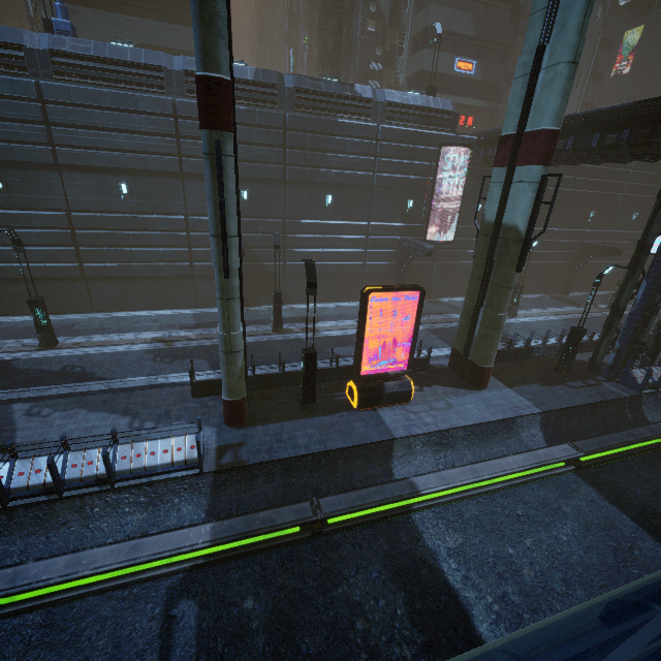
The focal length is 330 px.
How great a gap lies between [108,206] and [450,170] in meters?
22.4

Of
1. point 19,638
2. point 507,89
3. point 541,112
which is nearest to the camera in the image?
point 19,638

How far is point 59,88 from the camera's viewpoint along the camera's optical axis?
16156 millimetres

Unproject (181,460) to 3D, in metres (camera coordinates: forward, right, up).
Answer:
(9.82, -4.43, -3.85)

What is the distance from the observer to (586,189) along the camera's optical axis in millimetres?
28172

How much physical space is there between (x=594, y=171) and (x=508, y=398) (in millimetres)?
25036

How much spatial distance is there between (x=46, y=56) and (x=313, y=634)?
25434 millimetres

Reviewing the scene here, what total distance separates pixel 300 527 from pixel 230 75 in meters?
12.3

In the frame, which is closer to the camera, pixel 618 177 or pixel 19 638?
pixel 19 638

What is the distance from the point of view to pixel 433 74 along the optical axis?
30.1 m

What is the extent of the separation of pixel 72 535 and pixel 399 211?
2388 centimetres

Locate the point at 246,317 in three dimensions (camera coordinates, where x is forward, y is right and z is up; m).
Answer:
(21.41, -5.45, 0.84)

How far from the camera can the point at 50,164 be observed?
56.5 ft

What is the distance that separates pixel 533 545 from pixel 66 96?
87.9ft

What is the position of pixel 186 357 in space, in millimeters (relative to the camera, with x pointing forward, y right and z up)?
(16109, -7023, -1334)

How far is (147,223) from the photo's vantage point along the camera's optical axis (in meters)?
19.5

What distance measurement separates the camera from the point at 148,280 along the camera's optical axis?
20.9m

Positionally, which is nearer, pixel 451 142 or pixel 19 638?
pixel 19 638

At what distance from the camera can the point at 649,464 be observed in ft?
42.0

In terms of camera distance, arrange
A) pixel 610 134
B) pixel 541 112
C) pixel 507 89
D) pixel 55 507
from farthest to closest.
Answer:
pixel 507 89 → pixel 610 134 → pixel 541 112 → pixel 55 507

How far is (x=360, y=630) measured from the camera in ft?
24.4

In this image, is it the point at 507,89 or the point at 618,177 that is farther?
the point at 507,89

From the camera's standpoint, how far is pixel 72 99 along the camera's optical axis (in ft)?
54.0
